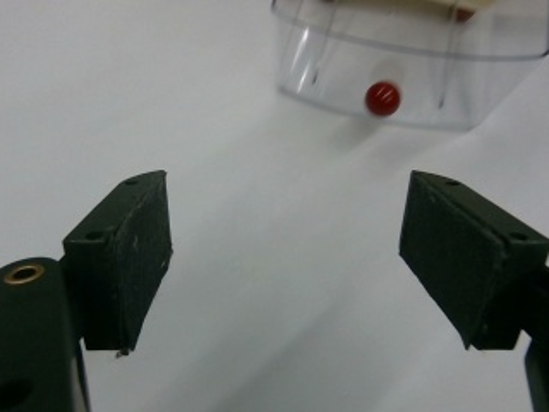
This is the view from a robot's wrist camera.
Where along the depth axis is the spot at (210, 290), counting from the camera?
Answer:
about 17 cm
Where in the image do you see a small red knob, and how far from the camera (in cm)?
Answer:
(383, 96), 18 cm
